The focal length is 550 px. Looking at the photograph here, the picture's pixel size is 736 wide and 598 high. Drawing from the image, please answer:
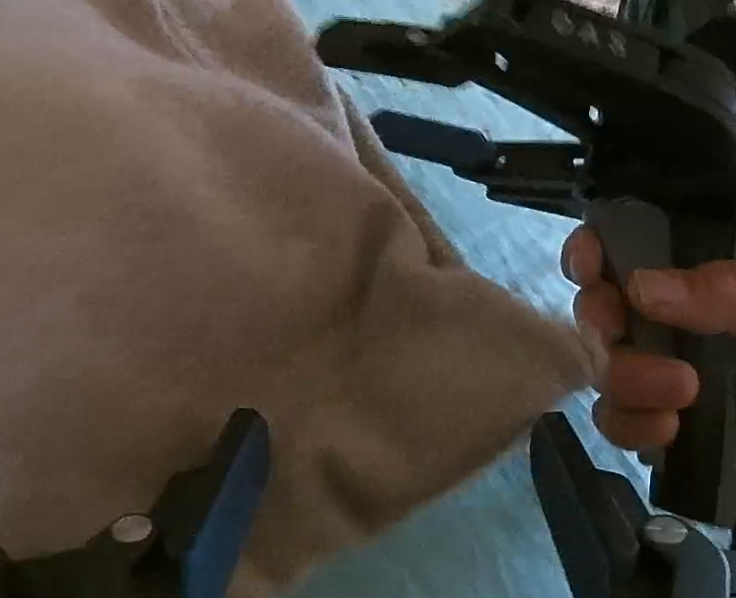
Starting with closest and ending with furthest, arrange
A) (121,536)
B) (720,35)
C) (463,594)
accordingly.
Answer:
(121,536), (720,35), (463,594)

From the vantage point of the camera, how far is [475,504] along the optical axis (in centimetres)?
18.3

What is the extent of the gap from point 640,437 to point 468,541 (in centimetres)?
6.8

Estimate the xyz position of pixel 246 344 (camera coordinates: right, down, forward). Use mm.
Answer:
(-33, 13, 148)

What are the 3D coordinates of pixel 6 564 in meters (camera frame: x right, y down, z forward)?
(-0.059, 0.043, 0.067)

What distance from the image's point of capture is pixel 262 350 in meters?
0.150

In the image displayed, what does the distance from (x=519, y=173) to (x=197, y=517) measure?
18.2cm

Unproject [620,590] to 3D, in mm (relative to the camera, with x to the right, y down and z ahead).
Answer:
(36, 43, 65)

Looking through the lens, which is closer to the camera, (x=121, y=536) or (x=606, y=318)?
(x=121, y=536)

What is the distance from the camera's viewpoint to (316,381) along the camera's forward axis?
156 millimetres

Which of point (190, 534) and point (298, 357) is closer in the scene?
point (190, 534)

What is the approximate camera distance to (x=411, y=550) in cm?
16.5

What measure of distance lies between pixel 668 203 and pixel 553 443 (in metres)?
0.092

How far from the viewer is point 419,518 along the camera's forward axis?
6.78 inches

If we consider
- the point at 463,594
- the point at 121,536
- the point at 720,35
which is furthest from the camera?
the point at 463,594

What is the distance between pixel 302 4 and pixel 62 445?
1.047 feet

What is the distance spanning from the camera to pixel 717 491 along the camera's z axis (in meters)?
0.127

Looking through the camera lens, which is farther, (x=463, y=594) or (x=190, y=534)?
(x=463, y=594)

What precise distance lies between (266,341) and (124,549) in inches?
3.30

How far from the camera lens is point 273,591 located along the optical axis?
0.437 feet

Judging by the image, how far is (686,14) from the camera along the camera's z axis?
137 mm

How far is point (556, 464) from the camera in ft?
0.324

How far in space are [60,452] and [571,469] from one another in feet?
0.364
